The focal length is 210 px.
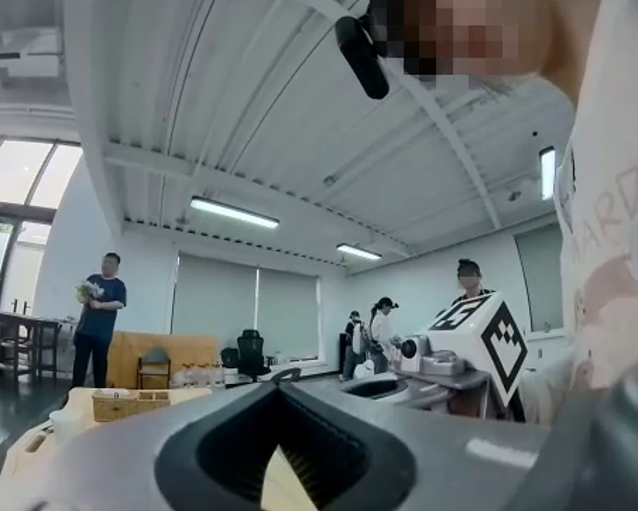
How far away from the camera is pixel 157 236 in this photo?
10.392 feet

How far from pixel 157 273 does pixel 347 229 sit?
3.439m

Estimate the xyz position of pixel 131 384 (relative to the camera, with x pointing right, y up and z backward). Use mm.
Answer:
(-2763, -1956, -2087)

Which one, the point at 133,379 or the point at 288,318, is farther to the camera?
the point at 288,318

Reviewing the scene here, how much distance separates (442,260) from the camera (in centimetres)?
432.1

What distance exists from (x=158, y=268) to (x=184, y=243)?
687 millimetres

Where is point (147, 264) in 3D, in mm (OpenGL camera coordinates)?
(-3007, -107, -3012)

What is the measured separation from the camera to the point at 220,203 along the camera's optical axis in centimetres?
235.1

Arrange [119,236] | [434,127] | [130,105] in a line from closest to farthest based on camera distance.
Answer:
1. [130,105]
2. [434,127]
3. [119,236]

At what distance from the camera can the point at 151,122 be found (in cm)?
144.9

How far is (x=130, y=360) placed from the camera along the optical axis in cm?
222.9

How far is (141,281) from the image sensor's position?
9.418ft

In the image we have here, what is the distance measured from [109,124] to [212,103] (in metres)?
1.079

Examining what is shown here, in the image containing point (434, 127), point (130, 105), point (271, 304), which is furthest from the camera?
point (271, 304)

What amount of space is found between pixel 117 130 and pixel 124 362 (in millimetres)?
3209

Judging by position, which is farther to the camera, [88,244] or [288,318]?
[288,318]

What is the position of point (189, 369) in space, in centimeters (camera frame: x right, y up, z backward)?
(-202.2, -183.3, -271.2)

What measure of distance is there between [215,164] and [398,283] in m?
4.338

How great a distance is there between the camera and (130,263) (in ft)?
9.168

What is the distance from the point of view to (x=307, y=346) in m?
4.815

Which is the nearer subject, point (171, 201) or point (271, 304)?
point (171, 201)

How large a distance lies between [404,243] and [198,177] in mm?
4109

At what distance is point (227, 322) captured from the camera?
12.499ft
